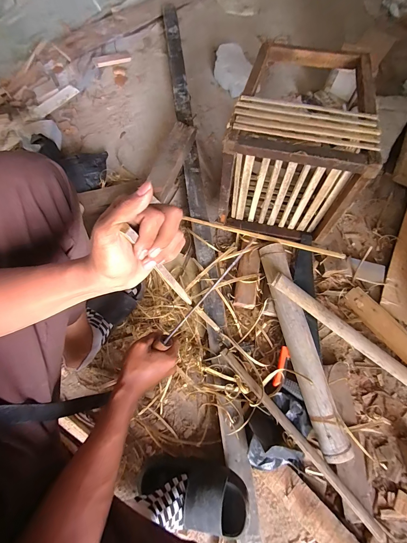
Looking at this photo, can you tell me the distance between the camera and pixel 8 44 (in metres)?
0.991

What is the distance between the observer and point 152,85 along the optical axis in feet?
3.375

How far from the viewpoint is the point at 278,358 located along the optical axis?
0.681 meters

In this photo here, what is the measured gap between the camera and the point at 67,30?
1.063 metres

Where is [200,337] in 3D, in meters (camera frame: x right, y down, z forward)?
(-0.007, 0.176, 0.699)

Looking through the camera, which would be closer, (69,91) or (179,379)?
(179,379)

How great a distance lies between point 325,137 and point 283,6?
4.011 feet

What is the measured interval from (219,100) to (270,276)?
731 millimetres

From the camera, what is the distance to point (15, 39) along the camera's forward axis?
1.004 m

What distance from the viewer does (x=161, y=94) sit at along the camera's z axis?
1.000m

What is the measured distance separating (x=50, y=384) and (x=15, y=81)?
3.870 ft

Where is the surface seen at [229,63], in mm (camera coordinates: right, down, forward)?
(94, -752, 953)

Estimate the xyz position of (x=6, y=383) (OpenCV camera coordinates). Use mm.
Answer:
(-261, 148, 348)

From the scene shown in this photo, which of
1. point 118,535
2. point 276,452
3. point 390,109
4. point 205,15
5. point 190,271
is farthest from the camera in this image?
point 205,15

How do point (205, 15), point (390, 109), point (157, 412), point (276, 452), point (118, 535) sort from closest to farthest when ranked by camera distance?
point (118, 535)
point (276, 452)
point (157, 412)
point (390, 109)
point (205, 15)

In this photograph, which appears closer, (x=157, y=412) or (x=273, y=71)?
(x=157, y=412)

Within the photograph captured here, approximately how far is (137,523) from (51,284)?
13.38 inches

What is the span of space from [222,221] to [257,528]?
71.3cm

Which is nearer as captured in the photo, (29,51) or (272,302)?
(272,302)

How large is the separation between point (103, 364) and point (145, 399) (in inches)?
5.81

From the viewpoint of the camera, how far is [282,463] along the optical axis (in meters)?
0.560

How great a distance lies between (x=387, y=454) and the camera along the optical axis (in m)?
0.623

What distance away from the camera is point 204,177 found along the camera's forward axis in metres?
0.904
